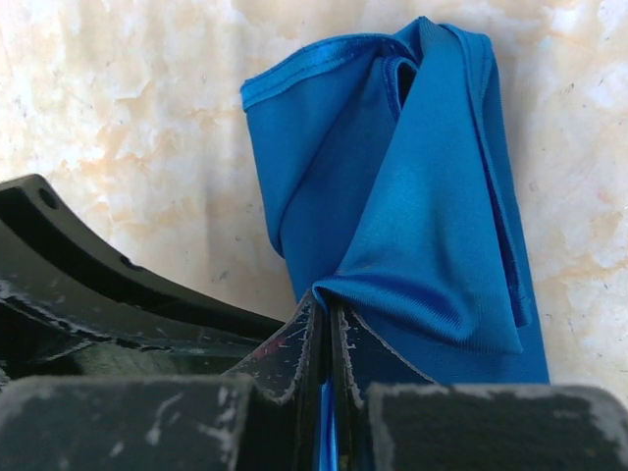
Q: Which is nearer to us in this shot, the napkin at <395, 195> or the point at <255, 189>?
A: the napkin at <395, 195>
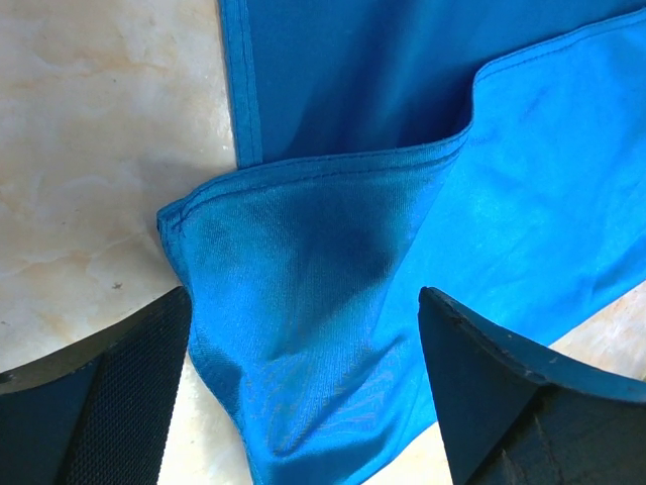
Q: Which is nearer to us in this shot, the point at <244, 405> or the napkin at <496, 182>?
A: the point at <244, 405>
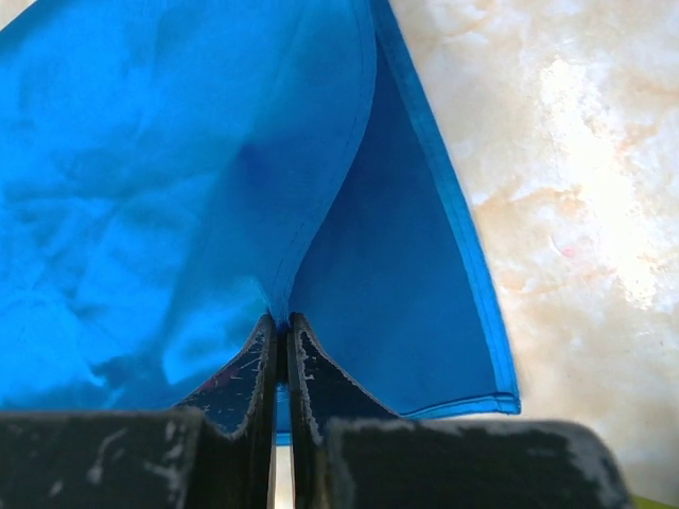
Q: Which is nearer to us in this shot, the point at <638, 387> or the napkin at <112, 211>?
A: the point at <638, 387>
